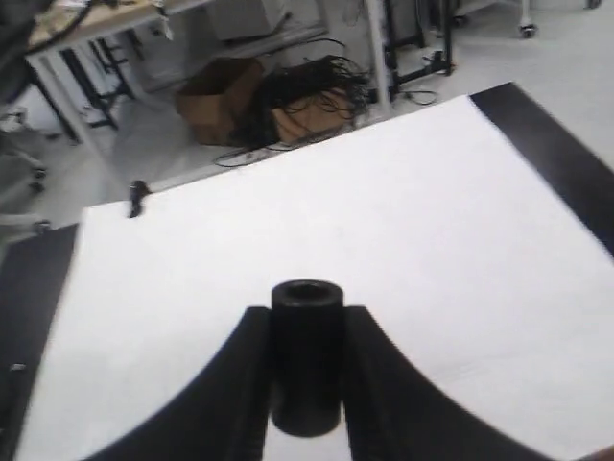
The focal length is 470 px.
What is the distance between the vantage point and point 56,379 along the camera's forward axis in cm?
51.8

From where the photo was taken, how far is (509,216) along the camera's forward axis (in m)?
0.523

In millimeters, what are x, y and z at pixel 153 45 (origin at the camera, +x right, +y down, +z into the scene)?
(-1108, -1177, 3394)

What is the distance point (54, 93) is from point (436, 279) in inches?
67.81

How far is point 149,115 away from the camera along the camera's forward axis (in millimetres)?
2655

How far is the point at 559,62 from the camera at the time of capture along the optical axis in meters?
2.005

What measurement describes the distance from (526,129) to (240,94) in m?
1.641

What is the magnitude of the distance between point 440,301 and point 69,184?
224.5 cm

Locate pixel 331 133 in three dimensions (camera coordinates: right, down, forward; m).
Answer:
(0.098, -0.318, 1.955)

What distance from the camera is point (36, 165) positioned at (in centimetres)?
244.1

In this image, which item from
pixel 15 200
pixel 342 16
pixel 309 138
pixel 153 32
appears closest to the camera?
pixel 309 138

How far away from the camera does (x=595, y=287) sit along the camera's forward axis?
0.437m

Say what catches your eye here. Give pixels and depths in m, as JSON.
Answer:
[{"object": "black sleeve", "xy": [308, 370], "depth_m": 0.106}, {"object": "white cloth", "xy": [318, 226], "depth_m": 0.589}]

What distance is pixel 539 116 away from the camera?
642 millimetres

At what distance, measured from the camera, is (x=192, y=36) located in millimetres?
3326

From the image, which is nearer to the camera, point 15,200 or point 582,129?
point 582,129

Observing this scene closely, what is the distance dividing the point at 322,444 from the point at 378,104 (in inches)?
71.57

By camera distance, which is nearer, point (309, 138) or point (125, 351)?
point (125, 351)
